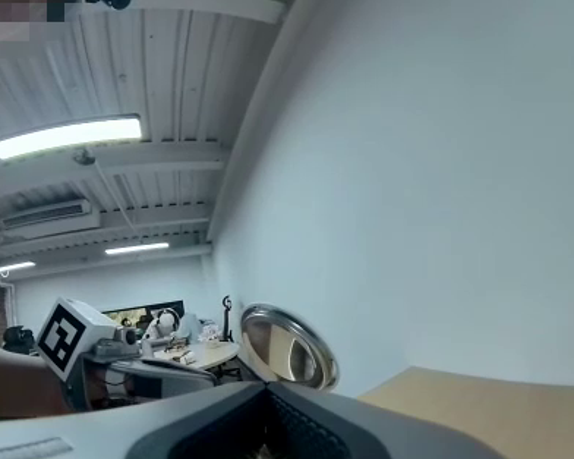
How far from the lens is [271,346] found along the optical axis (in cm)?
22.6

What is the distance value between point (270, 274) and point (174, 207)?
2729 millimetres

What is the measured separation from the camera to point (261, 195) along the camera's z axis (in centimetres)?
199.4

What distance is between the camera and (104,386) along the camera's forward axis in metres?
0.147

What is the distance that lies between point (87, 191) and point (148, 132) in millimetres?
1492

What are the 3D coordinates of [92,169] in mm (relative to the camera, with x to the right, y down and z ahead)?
(-1959, -723, 1833)

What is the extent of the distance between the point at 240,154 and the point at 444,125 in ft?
6.482

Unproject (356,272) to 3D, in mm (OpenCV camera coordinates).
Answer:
(333, 194, 1023)

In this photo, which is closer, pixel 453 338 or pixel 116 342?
pixel 116 342

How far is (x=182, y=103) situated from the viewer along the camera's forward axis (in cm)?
191.7

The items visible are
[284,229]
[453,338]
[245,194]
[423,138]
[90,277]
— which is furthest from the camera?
[90,277]

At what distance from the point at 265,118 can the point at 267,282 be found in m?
1.431

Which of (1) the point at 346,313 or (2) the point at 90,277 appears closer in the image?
(1) the point at 346,313

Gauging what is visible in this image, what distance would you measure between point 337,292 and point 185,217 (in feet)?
11.297

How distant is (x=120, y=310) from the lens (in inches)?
151.26

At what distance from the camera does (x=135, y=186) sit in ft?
9.483

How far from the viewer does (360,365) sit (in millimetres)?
961

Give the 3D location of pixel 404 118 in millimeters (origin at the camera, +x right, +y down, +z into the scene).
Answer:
(424, -414, 752)

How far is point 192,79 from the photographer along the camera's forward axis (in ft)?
5.649

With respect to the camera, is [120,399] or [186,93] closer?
[120,399]

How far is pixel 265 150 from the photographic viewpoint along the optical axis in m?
1.823

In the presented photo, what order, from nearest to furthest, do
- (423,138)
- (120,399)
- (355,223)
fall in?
1. (120,399)
2. (423,138)
3. (355,223)

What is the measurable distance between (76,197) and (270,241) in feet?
10.034
